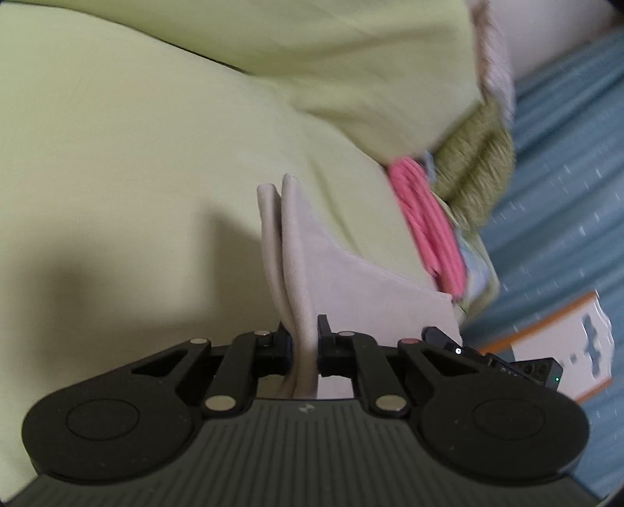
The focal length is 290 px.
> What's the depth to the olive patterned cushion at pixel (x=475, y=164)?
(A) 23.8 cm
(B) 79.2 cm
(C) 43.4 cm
B
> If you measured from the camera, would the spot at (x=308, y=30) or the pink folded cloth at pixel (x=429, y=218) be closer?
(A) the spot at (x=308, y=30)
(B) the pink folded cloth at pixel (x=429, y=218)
A
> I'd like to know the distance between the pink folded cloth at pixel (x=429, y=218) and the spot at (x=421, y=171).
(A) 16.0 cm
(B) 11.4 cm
A
